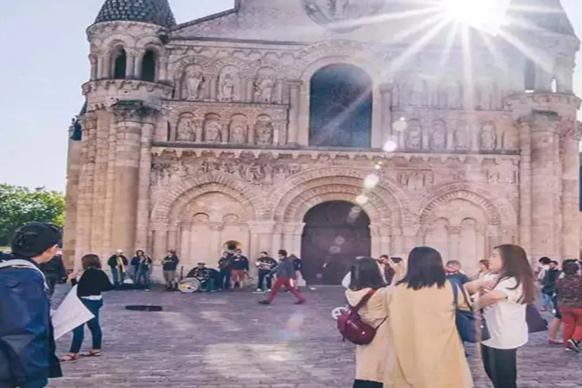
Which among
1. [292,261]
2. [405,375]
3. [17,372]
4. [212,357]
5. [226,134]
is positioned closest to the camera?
[17,372]

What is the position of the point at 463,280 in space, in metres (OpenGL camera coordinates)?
(2.10, -1.05, -7.16)

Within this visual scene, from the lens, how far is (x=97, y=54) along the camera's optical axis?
23923 millimetres

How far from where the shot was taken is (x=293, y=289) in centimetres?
1640

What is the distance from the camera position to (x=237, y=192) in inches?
899

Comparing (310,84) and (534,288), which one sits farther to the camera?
(310,84)

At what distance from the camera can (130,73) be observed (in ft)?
76.9

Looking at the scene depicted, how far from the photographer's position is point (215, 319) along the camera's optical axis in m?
13.4

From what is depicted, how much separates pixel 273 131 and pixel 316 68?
2965mm

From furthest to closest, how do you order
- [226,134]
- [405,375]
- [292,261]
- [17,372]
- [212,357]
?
1. [226,134]
2. [292,261]
3. [212,357]
4. [405,375]
5. [17,372]

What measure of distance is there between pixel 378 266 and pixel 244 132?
60.1ft

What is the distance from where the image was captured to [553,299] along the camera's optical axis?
43.8 ft

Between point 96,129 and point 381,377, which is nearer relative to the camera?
point 381,377

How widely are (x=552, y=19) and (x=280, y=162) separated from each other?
1265cm

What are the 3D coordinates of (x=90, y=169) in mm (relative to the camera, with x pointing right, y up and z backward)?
(-7611, 913, -24117)

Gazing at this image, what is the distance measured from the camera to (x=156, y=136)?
75.9 feet

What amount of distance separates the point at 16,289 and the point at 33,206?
256ft

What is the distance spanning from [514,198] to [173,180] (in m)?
12.8

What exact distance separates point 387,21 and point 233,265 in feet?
36.9

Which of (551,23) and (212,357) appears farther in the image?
(551,23)

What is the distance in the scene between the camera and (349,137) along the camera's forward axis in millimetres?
23933

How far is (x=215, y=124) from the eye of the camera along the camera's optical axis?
23.3m

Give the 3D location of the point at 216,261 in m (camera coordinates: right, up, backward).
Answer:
(-2.75, -2.54, -22.90)
